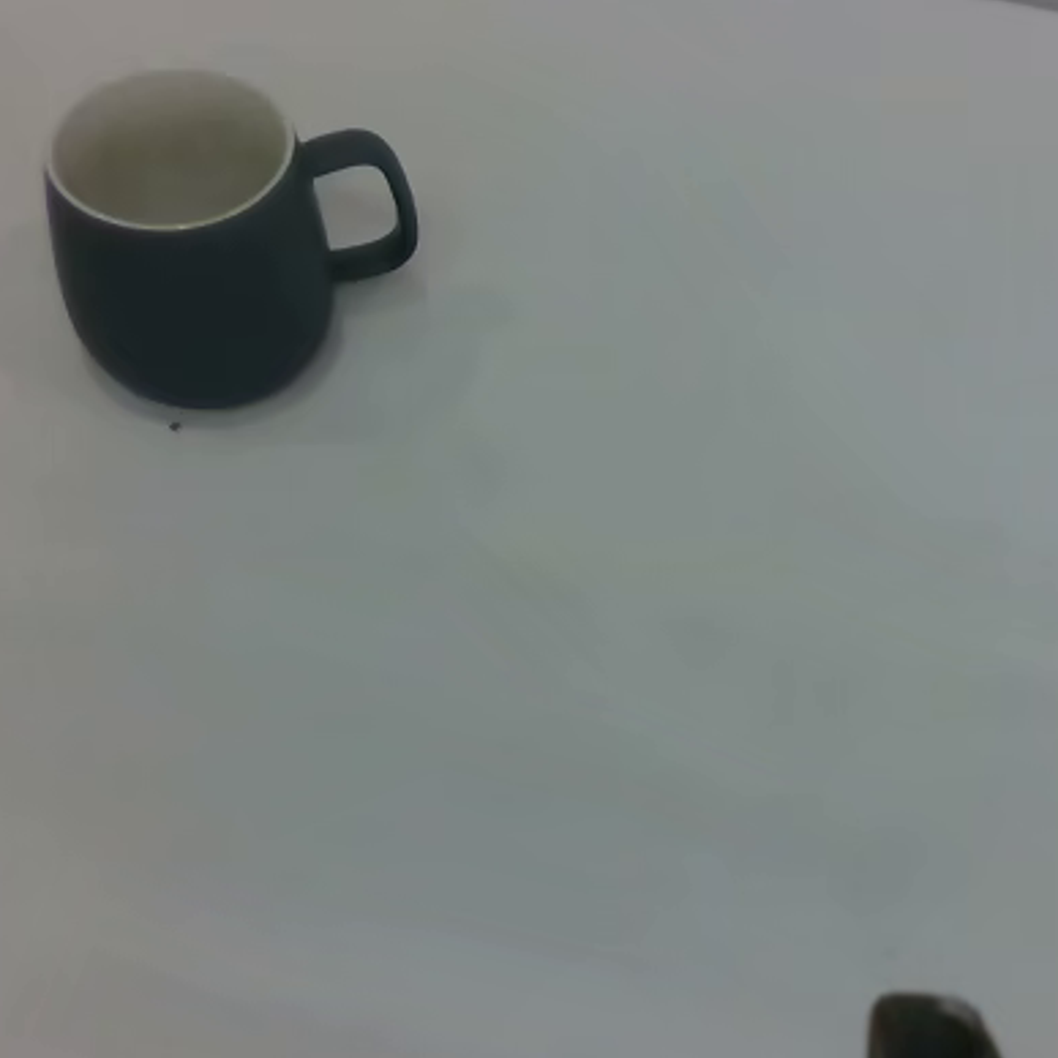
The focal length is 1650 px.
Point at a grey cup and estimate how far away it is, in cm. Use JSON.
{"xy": [197, 244], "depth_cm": 52.8}
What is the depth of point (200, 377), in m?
0.58
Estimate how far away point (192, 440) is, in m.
0.59
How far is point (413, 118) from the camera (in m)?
0.68
